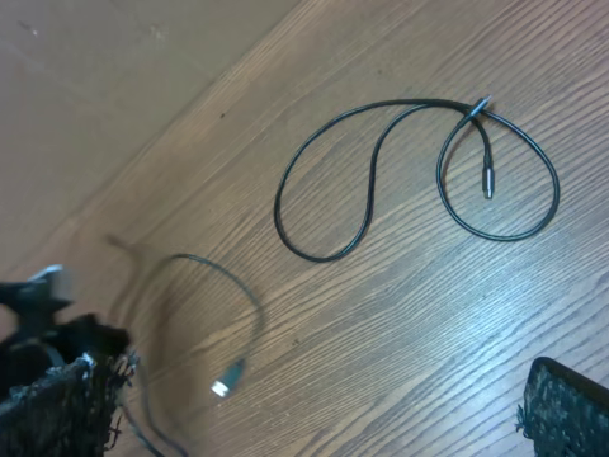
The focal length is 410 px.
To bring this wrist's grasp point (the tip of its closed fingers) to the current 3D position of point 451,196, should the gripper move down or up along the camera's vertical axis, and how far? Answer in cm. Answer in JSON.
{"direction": "up", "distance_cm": 6.8}

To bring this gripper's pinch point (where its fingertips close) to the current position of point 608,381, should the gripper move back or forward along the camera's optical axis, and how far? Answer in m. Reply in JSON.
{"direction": "forward", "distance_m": 0.220}

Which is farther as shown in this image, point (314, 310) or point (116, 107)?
point (116, 107)

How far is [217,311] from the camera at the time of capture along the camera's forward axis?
1.792 feet

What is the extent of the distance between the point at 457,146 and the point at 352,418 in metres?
0.304

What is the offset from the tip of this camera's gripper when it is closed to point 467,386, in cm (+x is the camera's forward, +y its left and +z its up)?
(27.3, -14.4, -11.0)

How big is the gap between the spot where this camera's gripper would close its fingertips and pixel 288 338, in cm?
39.6

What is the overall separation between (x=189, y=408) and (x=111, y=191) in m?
0.417

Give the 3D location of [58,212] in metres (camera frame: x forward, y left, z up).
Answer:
(0.784, 0.454, 0.029)

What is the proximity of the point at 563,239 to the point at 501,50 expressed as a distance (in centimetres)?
21.8

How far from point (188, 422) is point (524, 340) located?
40.6cm

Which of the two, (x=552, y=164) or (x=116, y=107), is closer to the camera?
(x=552, y=164)

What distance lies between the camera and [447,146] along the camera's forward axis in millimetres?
436

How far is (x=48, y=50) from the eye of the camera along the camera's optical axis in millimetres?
560

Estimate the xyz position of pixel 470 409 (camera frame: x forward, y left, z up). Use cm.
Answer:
(36.2, -14.9, -16.3)

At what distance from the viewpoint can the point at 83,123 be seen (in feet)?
2.165

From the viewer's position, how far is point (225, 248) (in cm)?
56.9

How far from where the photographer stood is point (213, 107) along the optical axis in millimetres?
661

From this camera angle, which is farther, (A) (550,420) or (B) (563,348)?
(B) (563,348)

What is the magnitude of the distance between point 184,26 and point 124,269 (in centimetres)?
38.0

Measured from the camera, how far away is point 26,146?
2.159ft

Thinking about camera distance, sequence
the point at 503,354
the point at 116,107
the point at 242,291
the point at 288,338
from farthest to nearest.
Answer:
the point at 116,107, the point at 242,291, the point at 288,338, the point at 503,354

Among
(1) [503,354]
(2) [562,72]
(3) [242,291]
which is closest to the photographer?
(1) [503,354]

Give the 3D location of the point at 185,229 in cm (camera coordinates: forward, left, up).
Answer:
(62.0, 17.5, -0.1)

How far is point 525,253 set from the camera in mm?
370

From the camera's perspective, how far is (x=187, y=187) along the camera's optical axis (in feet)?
2.110

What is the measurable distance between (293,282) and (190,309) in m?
0.167
